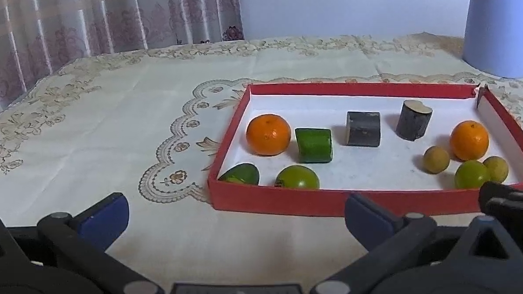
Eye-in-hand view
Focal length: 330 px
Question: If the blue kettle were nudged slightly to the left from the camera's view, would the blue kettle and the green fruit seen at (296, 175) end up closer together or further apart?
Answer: closer together

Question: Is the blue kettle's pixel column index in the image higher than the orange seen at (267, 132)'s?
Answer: yes

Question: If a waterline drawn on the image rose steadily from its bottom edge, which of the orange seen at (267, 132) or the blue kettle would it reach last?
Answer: the blue kettle

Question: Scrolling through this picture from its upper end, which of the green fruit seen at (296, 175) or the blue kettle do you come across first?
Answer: the blue kettle

